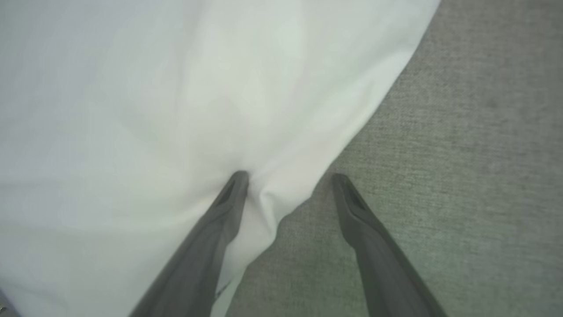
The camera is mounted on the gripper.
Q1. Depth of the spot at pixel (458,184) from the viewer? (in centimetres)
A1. It's roughly 9.3 cm from the lens.

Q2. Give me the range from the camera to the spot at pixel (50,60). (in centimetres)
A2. It's about 13.2 cm away.

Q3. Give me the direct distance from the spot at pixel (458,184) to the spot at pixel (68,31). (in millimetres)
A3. Roughly 235 mm in a straight line.

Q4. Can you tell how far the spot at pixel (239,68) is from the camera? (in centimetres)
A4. It's 11.1 cm away.

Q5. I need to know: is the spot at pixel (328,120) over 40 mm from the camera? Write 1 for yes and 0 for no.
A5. 1

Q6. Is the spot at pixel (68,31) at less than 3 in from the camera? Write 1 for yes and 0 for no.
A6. 0

